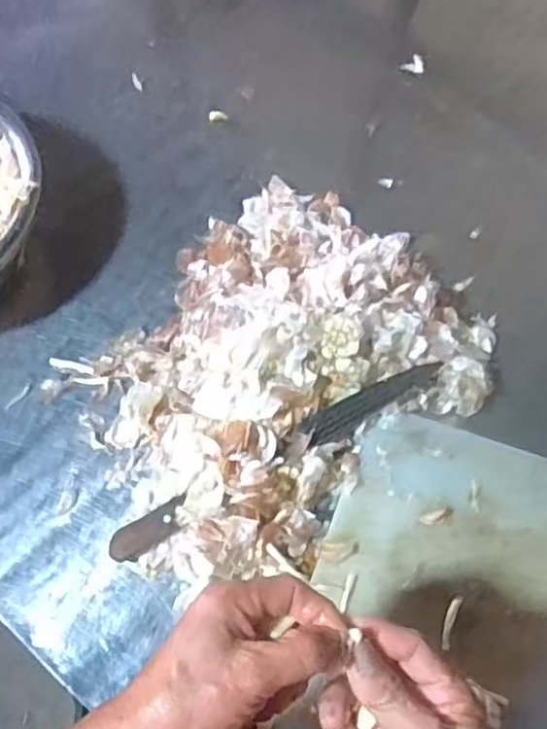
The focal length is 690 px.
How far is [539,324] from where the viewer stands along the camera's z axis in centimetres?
80.8

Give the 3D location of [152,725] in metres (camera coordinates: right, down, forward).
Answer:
(-0.061, 0.185, 0.322)

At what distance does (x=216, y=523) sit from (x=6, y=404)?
10.22 inches

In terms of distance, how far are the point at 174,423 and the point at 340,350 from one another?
171 millimetres

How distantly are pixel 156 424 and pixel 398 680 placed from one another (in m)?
0.356

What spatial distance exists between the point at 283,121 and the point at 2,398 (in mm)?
488

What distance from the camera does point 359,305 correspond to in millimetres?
707

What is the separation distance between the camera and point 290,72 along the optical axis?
0.994 metres

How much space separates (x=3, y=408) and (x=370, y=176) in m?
0.502

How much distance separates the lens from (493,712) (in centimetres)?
54.6

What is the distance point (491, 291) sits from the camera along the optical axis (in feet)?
2.688

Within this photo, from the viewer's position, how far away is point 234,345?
0.659 m

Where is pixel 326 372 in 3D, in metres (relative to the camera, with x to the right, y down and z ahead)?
(0.048, 0.014, 0.680)

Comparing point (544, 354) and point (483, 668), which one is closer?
point (483, 668)

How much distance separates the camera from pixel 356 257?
741 mm

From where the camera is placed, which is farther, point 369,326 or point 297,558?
point 369,326

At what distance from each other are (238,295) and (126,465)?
0.203 m

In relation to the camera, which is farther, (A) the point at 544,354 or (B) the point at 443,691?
(A) the point at 544,354

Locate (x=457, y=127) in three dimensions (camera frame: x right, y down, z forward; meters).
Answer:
(0.209, -0.266, 0.923)

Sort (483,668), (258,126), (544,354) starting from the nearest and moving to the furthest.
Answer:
(483,668) < (544,354) < (258,126)

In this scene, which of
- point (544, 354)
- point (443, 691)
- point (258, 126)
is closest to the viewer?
point (443, 691)

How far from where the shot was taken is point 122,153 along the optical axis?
0.859m

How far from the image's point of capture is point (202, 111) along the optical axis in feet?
3.017
